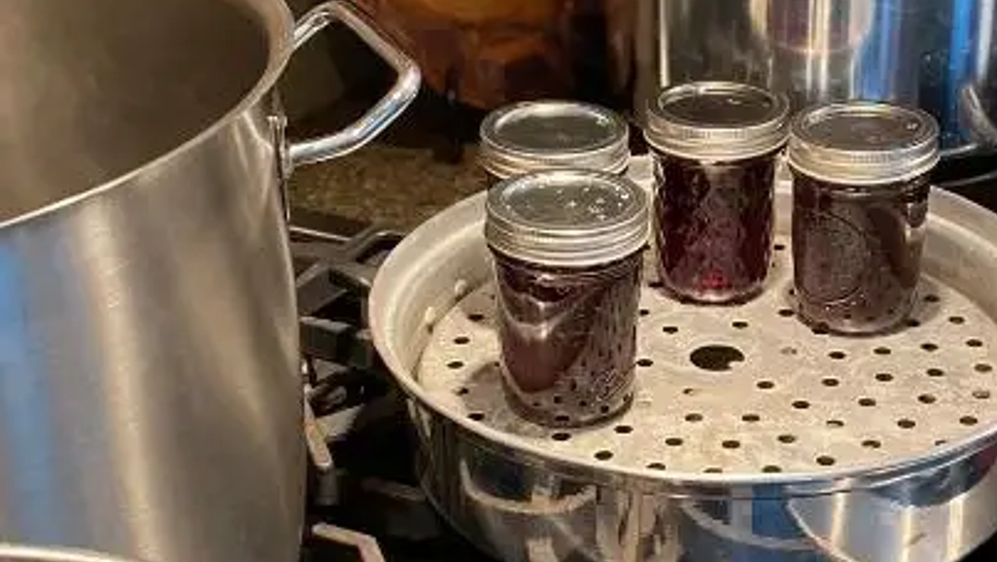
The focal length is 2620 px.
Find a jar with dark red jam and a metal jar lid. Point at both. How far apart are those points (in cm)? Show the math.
Jar with dark red jam: pixel (567, 290), depth ≈ 115.4 cm
Metal jar lid: pixel (567, 216), depth ≈ 115.5 cm
Gap in the image plane ≈ 3.3 cm
Depth gap = 115.5 − 115.4 = 0.1 cm
Straight-line distance = √(gap in the image plane² + depth gap²) = √(3.3² + 0.1²) = 3.3 cm
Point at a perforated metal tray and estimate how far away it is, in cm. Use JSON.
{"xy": [753, 360], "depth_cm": 126.2}
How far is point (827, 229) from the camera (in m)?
1.267
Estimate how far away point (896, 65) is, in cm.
147.1
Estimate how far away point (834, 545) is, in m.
1.117
